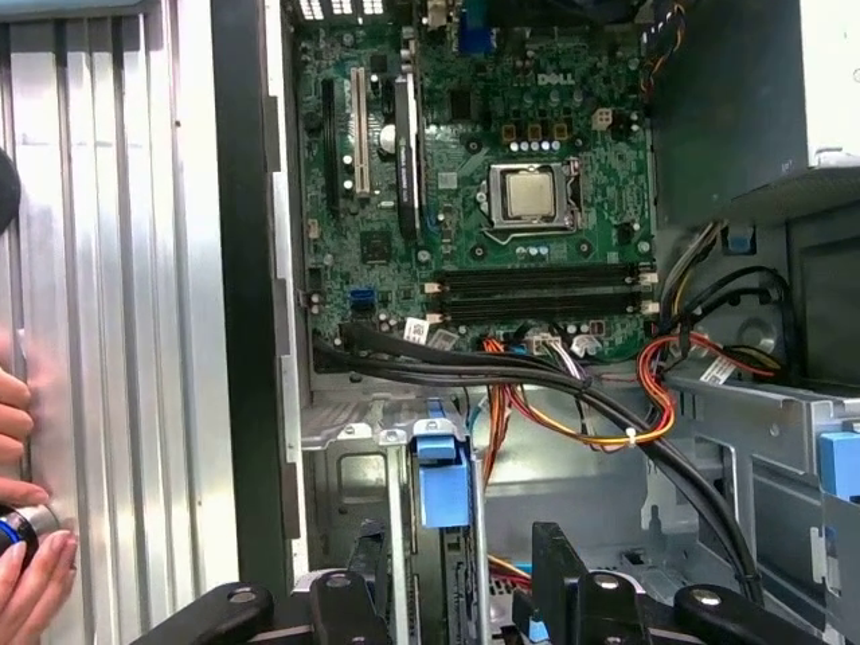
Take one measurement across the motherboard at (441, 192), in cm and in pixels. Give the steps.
Physical span ≈ 24.8 cm
Opposite edges: (303, 192), (649, 192)
Span in pixels = 649 − 303 = 346 px
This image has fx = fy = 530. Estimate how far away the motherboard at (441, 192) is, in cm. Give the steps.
Depth = focal length × physical span ÷ span in pixels = 530 × 24.8 ÷ 346 = 38.0 cm
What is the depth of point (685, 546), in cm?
36.0
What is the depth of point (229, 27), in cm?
21.5
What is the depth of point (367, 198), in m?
0.37
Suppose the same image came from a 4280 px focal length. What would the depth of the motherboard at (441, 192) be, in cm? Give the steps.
Depth = focal length × physical span ÷ span in pixels = 4280 × 24.8 ÷ 346 = 306.8 cm
